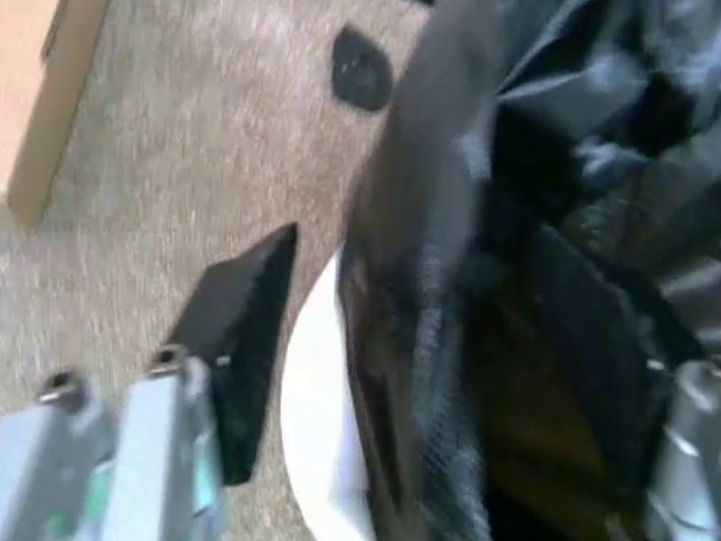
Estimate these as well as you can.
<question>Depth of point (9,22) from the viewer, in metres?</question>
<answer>Maybe 0.274 metres.</answer>
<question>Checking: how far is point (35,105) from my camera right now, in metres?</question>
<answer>0.273 metres or so.</answer>
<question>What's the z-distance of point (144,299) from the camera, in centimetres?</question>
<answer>Around 32.8 centimetres.</answer>
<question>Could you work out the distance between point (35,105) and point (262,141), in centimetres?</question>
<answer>Around 15.2 centimetres, point to point.</answer>
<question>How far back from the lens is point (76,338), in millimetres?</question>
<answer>The depth is 308 millimetres.</answer>
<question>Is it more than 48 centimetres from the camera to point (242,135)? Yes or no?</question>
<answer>no</answer>
